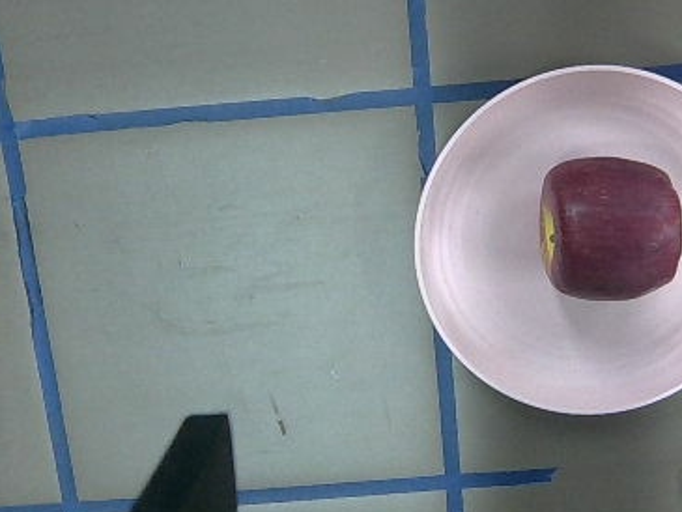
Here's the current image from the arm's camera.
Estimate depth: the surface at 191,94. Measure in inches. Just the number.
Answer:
19.9
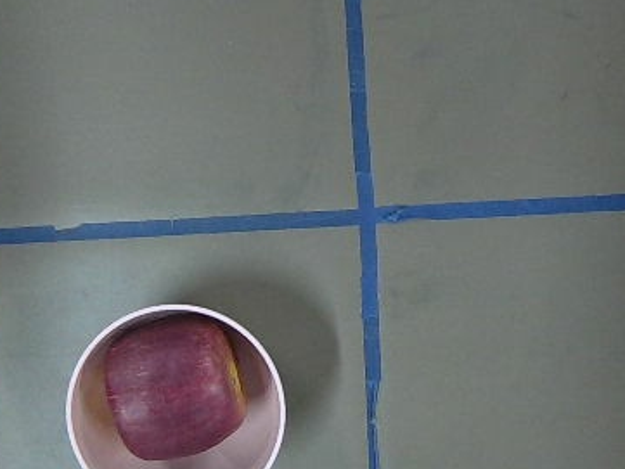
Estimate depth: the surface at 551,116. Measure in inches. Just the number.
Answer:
18.6
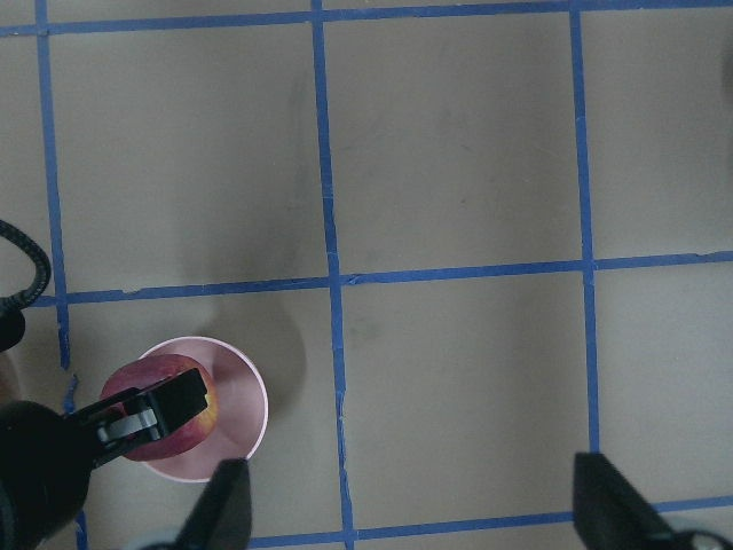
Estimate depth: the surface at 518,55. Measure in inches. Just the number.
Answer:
18.9
